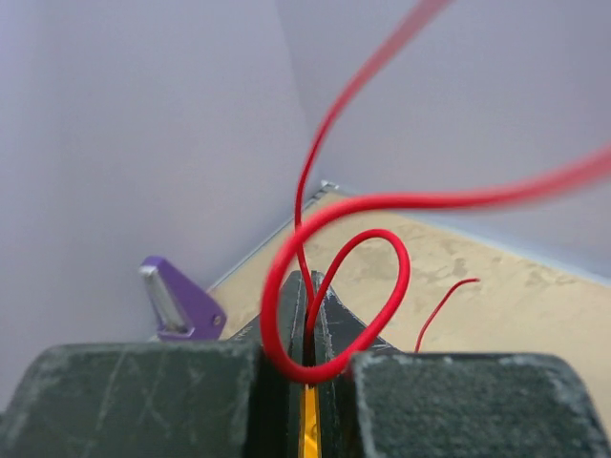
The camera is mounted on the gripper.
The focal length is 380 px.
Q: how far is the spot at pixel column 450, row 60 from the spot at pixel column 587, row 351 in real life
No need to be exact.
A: 49 cm
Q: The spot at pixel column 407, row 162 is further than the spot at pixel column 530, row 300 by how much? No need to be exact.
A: 17 cm
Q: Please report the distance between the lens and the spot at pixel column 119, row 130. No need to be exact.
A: 63 cm
